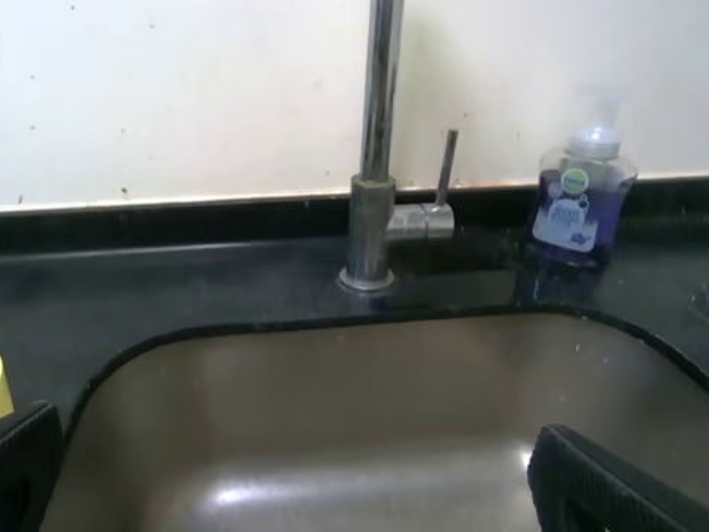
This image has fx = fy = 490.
Does the faucet sit on the left-hand side of the gripper in this picture? Answer yes or no.
=> No
Along the direction of approach, how far does the faucet lie ahead of the tips, in inches? Just the number.
=> 12.4
